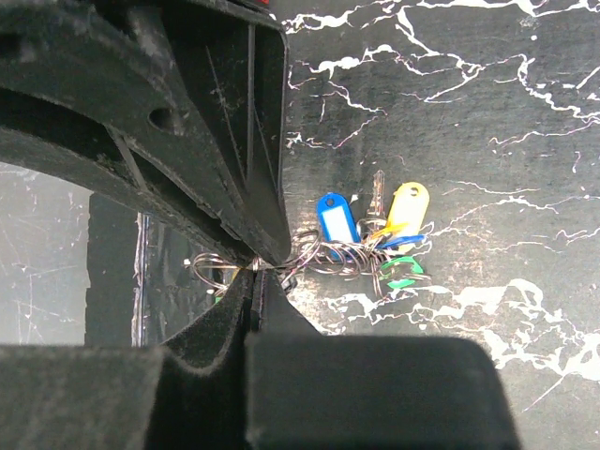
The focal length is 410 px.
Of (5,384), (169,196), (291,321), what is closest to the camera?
(5,384)

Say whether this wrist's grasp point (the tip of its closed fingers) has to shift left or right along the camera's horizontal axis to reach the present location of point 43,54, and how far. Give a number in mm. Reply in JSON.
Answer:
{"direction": "left", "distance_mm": 22}

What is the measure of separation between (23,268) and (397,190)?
33.4 cm

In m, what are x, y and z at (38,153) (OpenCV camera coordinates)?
(-0.059, -0.016, 0.089)

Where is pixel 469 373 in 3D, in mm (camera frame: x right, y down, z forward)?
(13, 12, 33)

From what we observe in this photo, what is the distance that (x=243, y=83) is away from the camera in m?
0.117

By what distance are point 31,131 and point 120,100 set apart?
0.92 inches

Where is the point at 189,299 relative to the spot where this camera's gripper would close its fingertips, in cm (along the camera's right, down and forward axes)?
(-7.1, 4.0, 16.9)

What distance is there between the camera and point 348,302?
0.286 metres

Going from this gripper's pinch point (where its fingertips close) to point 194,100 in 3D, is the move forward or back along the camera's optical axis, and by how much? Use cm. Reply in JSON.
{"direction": "back", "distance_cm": 4.1}

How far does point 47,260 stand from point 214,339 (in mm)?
342

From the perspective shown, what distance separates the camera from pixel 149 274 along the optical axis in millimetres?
325

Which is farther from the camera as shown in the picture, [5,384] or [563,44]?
[563,44]

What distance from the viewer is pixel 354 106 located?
0.955 ft

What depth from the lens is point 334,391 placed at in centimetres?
3.1

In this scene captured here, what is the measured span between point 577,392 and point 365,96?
231mm

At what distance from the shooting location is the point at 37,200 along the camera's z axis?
355 mm

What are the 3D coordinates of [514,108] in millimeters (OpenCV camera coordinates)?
(137, -75, 267)

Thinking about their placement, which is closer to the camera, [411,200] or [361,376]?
[361,376]

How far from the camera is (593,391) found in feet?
0.821

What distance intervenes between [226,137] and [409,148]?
0.627 ft

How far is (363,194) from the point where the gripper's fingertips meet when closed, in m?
0.157

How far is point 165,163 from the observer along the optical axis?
3.84 inches

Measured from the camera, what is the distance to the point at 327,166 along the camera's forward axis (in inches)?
11.58

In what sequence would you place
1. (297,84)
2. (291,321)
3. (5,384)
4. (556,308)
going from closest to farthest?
(5,384) < (291,321) < (556,308) < (297,84)

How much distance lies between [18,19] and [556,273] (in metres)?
0.290

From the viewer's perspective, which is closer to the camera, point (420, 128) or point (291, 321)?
point (291, 321)
